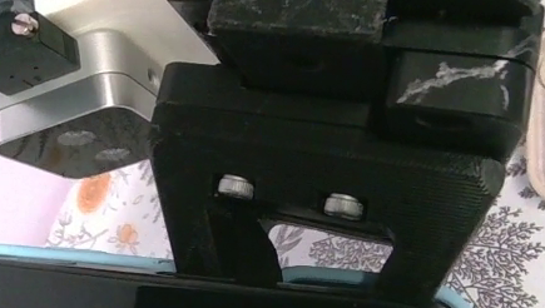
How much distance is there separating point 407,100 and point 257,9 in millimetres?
25

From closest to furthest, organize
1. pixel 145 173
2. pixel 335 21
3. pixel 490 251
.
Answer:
pixel 335 21, pixel 490 251, pixel 145 173

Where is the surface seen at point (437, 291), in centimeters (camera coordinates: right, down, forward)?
(2.9, 2.4, 9.4)

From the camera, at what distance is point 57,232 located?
41.8 centimetres

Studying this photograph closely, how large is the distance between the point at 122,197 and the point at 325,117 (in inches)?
12.26

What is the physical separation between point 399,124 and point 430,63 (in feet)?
0.036

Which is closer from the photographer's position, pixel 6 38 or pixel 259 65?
pixel 259 65

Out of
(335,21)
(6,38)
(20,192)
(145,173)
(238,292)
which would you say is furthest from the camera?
(20,192)

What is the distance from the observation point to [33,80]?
133mm

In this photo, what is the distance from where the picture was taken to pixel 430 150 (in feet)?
0.292

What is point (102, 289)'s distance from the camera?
112 mm

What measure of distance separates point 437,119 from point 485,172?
0.014 meters

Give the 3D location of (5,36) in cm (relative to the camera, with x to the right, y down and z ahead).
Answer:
(-6.1, -2.7, 12.1)

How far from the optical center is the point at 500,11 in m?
0.075

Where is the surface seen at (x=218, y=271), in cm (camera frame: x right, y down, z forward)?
(-1.1, 2.3, 10.6)

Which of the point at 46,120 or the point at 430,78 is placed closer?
the point at 430,78

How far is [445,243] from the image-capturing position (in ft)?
0.295

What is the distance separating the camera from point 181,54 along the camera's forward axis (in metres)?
0.149

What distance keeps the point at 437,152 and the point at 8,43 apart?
96mm

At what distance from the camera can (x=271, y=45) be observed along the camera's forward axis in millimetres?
83

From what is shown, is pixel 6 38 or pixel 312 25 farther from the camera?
pixel 6 38

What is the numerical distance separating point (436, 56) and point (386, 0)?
0.036ft

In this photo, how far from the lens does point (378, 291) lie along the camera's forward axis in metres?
0.096
